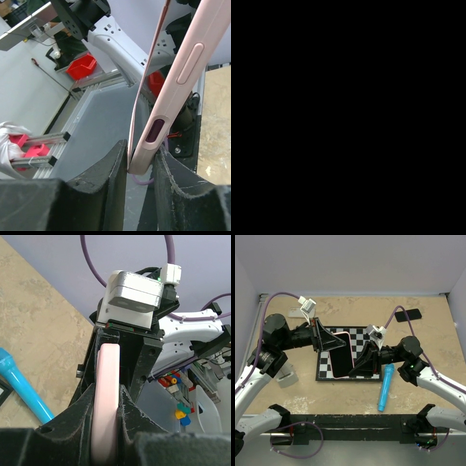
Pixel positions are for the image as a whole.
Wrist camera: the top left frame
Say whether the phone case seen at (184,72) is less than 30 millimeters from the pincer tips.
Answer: no
